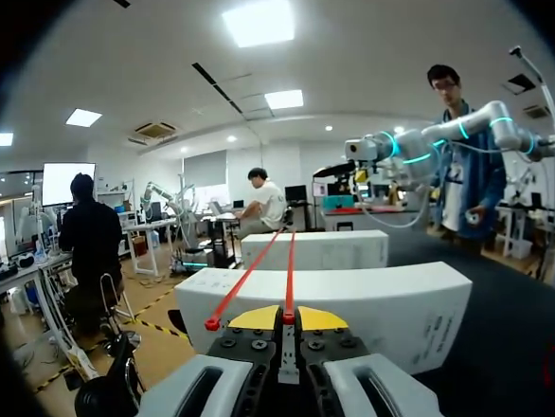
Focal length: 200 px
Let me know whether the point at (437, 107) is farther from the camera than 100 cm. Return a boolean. true
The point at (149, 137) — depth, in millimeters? The point at (149, 137) sits about 3610 mm away.
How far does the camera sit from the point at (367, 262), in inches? Close to 13.2 in.
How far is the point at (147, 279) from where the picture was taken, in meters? Estimated at 2.319 m.
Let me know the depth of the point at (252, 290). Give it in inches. 6.3 in or so.
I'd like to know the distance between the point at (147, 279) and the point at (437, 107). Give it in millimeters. ~5926 mm
